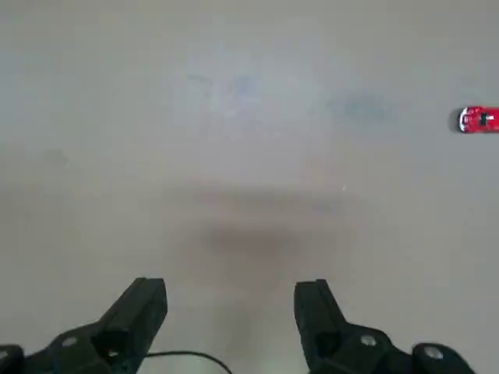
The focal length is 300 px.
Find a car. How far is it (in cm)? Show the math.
Location: (480, 120)
Opposite edges: (478, 106), (478, 132)
Span in pixels = 132 - 106 = 26 px
True span: about 4.6 cm
Distance = focal length * true span / span in pixels = 300 * 4.6 / 26 = 53.1 cm
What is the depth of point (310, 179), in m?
0.554
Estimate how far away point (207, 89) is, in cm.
52.4
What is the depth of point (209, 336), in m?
0.601
